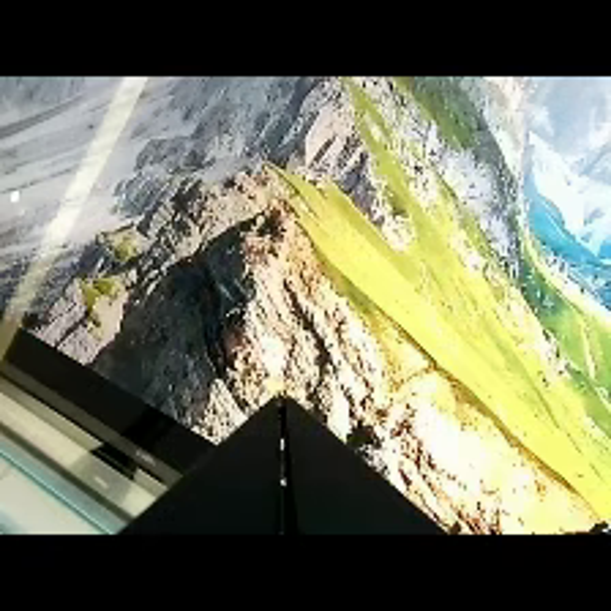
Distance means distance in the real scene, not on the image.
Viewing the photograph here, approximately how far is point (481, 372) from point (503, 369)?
0.016 m

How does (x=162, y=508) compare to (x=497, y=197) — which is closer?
(x=162, y=508)

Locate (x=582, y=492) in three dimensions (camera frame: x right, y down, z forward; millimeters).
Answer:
(216, 105, 432)

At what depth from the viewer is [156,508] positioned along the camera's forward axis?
0.106 m

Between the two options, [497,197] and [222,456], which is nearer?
[222,456]

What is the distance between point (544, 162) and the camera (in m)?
0.490

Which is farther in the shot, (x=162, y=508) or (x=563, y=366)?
(x=563, y=366)

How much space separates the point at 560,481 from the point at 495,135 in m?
0.276

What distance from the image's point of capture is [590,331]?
456mm

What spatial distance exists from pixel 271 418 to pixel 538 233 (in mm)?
406

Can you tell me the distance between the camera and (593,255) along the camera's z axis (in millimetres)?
464

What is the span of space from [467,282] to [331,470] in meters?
0.411

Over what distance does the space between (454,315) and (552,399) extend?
0.095m

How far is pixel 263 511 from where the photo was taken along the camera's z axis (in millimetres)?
125

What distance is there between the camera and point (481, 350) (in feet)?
1.575

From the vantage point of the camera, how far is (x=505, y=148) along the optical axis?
1.654 ft

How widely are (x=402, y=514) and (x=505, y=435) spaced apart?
38.8 centimetres

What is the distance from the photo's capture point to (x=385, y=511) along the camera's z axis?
104 millimetres

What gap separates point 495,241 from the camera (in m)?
0.497

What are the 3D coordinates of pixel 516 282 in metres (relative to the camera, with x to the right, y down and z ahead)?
(0.193, -0.044, 0.484)

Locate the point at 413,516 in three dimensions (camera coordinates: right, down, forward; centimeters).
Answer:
(2.4, 2.9, 10.3)
